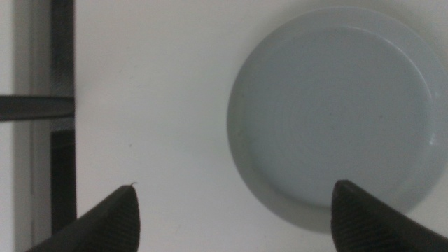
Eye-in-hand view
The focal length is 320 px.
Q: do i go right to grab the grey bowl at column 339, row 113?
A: yes
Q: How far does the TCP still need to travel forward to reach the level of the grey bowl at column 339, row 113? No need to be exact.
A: 0.15 m
